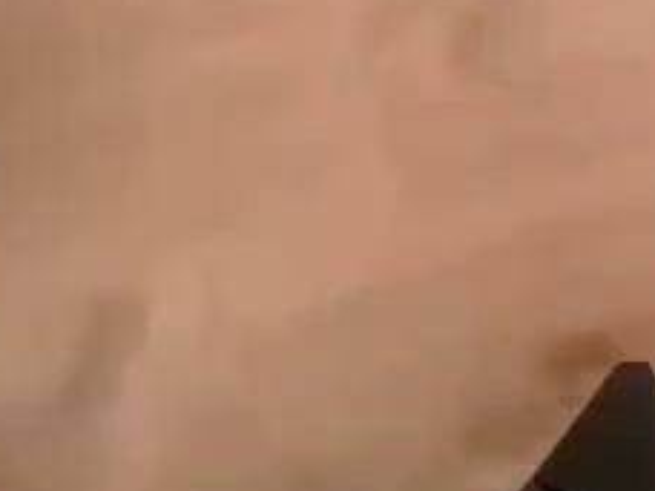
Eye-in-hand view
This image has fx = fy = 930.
depth from camera for the spot at (349, 73)
Roughly 8.4 inches from the viewpoint.
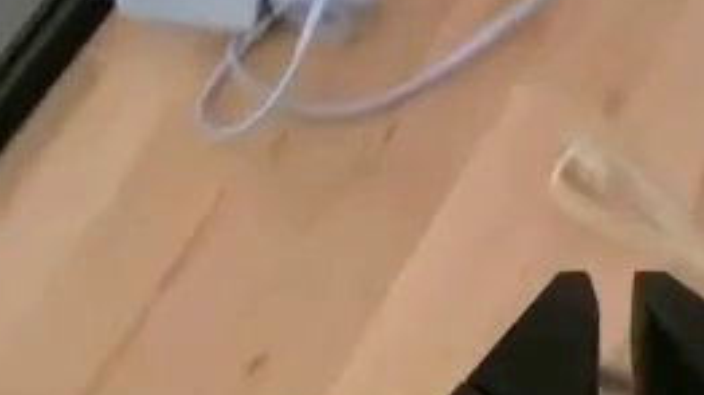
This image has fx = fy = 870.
depth from camera for the spot at (286, 385)
Roughly 14.6 inches from the viewpoint.
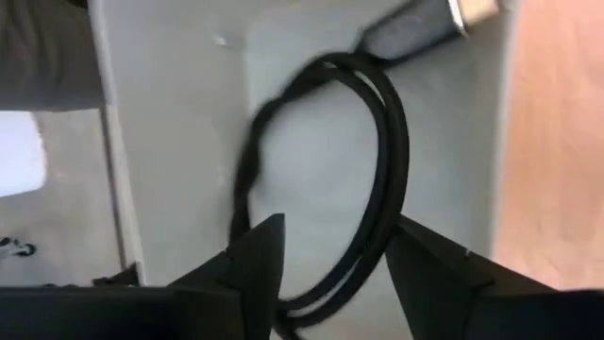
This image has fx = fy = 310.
depth from camera for the spot at (444, 224)
Roughly 5.8 inches from the viewpoint.
